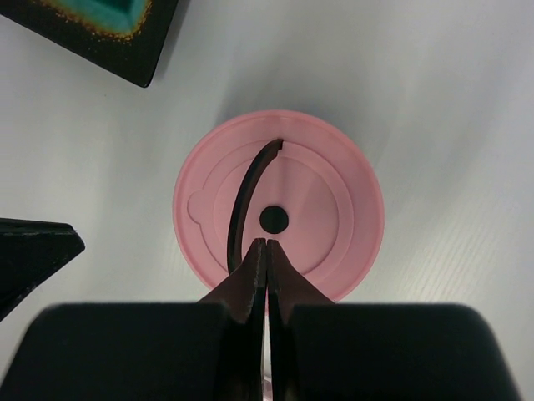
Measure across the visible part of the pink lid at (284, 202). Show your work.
Actual size ≈ 11.9 cm
Edges: (174, 192), (383, 212)
Size in pixels = √((383 − 174)² + (212 − 192)²) = 210 px
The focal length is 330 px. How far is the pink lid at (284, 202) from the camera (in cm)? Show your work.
Depth = focal length × actual size ÷ size in pixels = 330 × 11.9 ÷ 210 = 18.7 cm
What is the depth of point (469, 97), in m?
0.221
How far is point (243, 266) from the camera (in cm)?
10.7
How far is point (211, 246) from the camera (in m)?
0.198
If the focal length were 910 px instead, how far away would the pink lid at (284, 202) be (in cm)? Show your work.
Depth = focal length × actual size ÷ size in pixels = 910 × 11.9 ÷ 210 = 51.6 cm
